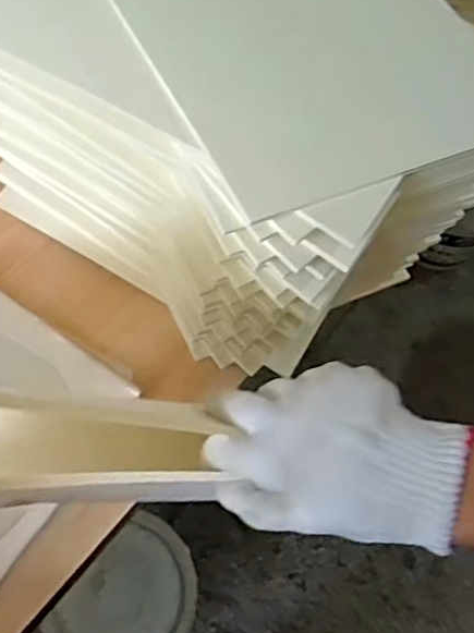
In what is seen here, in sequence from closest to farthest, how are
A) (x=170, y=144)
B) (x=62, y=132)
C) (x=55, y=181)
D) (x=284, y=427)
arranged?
(x=284, y=427) < (x=170, y=144) < (x=62, y=132) < (x=55, y=181)

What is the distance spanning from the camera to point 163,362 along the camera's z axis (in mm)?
651

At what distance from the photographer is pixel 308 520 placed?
1.203 feet

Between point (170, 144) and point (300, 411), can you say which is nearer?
point (300, 411)

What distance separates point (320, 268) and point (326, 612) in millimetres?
1030

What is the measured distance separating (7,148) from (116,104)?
20.7cm

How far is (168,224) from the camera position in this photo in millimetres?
535

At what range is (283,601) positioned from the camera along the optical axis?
1317mm

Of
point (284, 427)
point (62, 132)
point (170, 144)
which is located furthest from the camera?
point (62, 132)

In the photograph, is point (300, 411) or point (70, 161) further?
point (70, 161)

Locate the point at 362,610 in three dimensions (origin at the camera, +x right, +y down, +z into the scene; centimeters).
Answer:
(22.6, 54.0, 133.4)

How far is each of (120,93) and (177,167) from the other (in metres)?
0.070

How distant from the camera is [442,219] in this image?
0.622 m

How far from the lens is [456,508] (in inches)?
13.37

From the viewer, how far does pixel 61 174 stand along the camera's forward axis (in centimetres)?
60.3

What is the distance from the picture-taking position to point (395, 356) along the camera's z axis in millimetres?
1500

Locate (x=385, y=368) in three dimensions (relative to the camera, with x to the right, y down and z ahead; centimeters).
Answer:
(31.2, 10.5, 148.4)

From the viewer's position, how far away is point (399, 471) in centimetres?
34.6

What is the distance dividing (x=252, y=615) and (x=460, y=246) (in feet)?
2.992

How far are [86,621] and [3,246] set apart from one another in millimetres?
615

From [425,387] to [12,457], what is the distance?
1211 millimetres

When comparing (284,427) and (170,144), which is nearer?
(284,427)

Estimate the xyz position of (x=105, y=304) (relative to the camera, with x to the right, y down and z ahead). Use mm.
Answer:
(-136, -14, 673)
